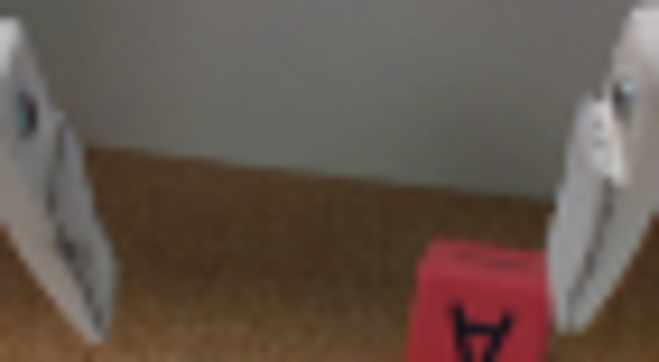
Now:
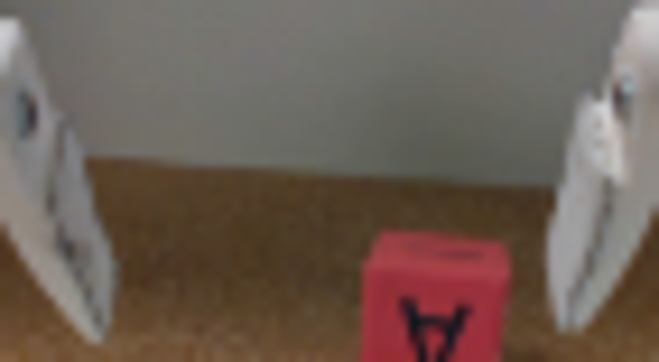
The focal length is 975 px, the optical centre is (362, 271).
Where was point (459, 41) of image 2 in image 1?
[525, 56]
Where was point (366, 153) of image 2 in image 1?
[427, 161]
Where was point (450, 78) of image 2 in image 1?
[513, 92]
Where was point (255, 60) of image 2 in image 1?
[323, 66]
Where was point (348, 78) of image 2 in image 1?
[413, 88]
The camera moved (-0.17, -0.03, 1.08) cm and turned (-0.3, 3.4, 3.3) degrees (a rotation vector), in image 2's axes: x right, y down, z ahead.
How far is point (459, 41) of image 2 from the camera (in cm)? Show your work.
Match in image 1: (525, 56)
Lens distortion: small
With the camera's turn undone = (525, 56) rotated by (0.3, -3.4, -3.3) degrees = (454, 45)
Shift in x = 454 - 459 = -5 px, too small to triangulate
Depth by eye ≈ 50.8 cm
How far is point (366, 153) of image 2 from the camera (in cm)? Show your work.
Match in image 1: (427, 161)
Lens distortion: small
With the camera's turn undone = (427, 161) rotated by (0.3, -3.4, -3.3) degrees = (363, 154)
Shift in x = 363 - 366 = -3 px, too small to triangulate
Depth by eye ≈ 52.7 cm
